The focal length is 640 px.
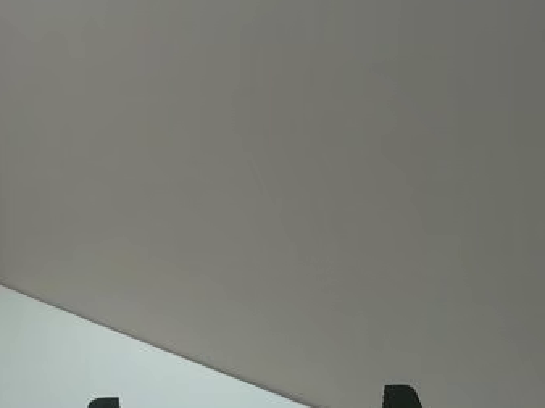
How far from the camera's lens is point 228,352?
0.536 m

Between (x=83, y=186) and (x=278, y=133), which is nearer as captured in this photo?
(x=278, y=133)

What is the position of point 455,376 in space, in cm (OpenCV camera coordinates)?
(11.3, 10.7, 39.3)

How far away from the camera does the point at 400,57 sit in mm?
319

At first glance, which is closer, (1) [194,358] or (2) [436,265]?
(2) [436,265]

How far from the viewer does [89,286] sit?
0.640 meters

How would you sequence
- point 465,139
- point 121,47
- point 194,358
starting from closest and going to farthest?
1. point 465,139
2. point 121,47
3. point 194,358

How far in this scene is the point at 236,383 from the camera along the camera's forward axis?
52.3 centimetres

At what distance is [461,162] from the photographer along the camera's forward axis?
1.070ft

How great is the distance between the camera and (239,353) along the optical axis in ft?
1.731

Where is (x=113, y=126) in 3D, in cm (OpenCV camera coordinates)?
(-12.3, -5.9, 48.5)

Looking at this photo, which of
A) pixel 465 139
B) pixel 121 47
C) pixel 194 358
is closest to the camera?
pixel 465 139

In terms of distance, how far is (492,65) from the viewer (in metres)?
0.295

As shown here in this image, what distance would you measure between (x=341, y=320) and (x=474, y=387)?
9.5 cm

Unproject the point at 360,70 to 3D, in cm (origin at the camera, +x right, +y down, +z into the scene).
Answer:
(4.6, -7.0, 33.6)

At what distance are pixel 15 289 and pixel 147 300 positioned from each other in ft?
0.924

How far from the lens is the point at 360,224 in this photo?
0.385 meters

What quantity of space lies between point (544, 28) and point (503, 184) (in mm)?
78

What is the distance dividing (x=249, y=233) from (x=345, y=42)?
16.7cm

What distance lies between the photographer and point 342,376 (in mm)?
457

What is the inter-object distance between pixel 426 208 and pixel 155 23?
206 millimetres

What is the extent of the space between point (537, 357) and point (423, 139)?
13.6 centimetres

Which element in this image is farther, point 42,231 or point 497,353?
point 42,231
